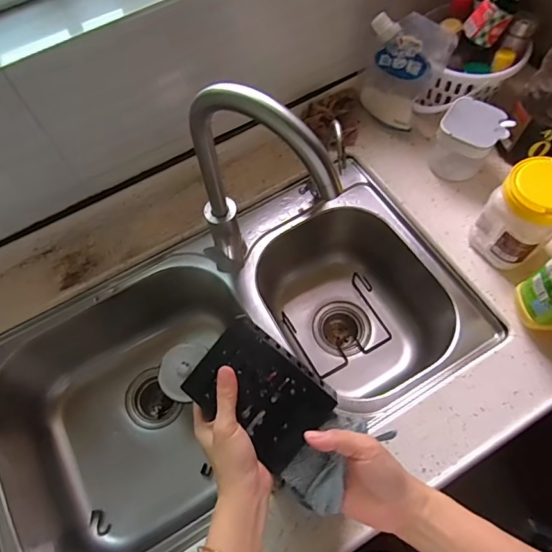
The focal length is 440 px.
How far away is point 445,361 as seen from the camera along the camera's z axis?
64.7cm

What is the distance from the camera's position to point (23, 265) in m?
0.671

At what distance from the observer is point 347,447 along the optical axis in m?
0.384

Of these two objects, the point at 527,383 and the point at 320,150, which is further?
the point at 527,383

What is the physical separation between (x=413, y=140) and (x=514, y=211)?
10.28 inches

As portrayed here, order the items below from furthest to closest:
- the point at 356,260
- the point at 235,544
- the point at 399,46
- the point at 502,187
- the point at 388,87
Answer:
the point at 356,260 > the point at 388,87 > the point at 399,46 > the point at 502,187 > the point at 235,544

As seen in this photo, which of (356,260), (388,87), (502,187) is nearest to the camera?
(502,187)

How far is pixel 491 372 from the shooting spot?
605 millimetres

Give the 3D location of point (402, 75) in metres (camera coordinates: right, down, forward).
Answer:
(0.199, -0.317, 0.695)

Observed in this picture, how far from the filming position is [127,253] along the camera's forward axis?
68.9 cm

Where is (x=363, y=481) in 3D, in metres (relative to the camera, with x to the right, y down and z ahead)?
(0.076, 0.180, 0.389)

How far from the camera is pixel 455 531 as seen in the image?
0.374 meters

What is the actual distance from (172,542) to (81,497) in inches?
6.73

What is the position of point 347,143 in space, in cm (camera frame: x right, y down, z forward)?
(12.6, -23.4, 77.4)

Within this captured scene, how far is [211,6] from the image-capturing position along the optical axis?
3.132 feet

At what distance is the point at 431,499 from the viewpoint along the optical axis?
38.8 cm

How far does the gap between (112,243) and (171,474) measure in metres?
0.428

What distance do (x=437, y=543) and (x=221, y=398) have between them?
8.58 inches

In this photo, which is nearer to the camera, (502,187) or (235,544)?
(235,544)

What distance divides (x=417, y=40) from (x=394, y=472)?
0.578 metres

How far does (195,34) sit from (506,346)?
92.7 cm

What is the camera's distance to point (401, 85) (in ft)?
2.376

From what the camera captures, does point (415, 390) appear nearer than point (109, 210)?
Yes
